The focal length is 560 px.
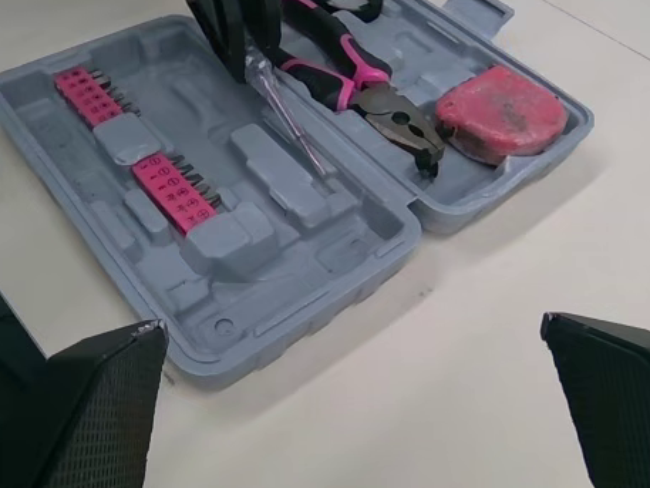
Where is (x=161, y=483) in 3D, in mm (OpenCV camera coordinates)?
(-57, 83, 187)

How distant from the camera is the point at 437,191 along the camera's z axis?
275 millimetres

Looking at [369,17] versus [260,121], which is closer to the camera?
[260,121]

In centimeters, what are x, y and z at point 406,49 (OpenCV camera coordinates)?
(4.8, -11.5, 34.2)

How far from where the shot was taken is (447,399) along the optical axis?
0.711 feet

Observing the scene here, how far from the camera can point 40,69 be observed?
0.291 m

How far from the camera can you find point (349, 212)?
0.257m

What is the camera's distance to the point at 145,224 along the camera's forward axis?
0.239 metres

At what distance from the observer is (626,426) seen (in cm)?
7.8

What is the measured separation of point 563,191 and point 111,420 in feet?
0.901

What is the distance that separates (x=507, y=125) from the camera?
0.940 ft

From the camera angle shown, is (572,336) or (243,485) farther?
(243,485)

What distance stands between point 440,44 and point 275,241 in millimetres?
182

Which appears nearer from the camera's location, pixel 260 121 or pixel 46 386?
pixel 46 386

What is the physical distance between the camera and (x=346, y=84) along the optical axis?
300mm

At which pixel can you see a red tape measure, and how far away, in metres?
(501, 113), 0.294 metres

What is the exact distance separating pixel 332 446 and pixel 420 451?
33mm

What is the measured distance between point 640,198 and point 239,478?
245 mm
